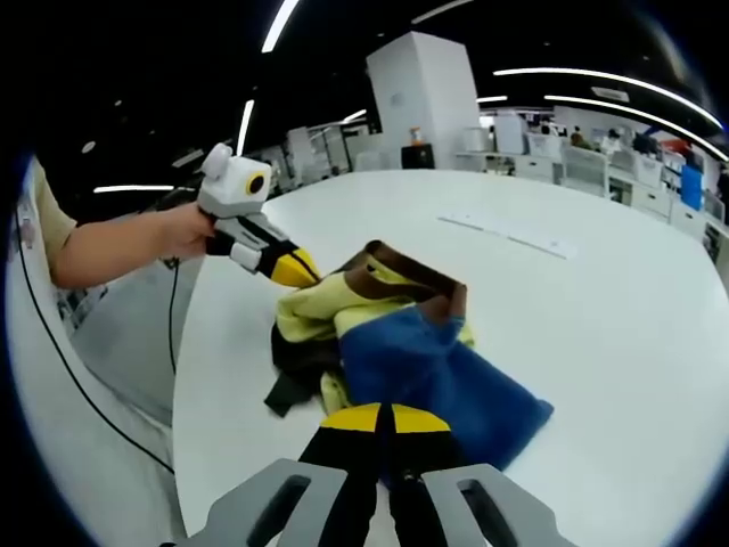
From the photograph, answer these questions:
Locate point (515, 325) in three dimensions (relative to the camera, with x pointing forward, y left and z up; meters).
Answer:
(0.210, -0.138, -0.034)

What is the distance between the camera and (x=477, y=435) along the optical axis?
0.400 feet

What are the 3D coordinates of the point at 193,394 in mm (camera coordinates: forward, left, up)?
(208, 220, -124)

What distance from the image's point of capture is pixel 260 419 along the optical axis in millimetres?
178

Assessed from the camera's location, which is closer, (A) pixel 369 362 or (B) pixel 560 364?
(A) pixel 369 362

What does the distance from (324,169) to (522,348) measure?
5.623 metres

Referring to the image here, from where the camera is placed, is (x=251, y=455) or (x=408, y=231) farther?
(x=408, y=231)

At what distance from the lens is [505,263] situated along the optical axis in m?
0.300

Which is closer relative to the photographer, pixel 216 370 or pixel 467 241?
pixel 216 370

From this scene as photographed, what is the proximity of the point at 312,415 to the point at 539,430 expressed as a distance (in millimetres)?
179

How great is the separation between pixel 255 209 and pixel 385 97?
345.6 cm

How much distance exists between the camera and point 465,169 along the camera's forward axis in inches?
101.22

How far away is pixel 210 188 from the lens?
195mm

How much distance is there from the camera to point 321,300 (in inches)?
7.54

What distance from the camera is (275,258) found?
222 millimetres

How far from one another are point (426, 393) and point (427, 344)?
2.6 centimetres

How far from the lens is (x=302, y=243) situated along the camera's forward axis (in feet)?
1.776

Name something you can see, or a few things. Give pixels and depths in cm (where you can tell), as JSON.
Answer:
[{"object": "strip", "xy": [507, 233], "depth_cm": 37.4}, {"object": "garment", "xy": [400, 343], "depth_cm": 12.5}, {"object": "cable", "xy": [79, 386]}]
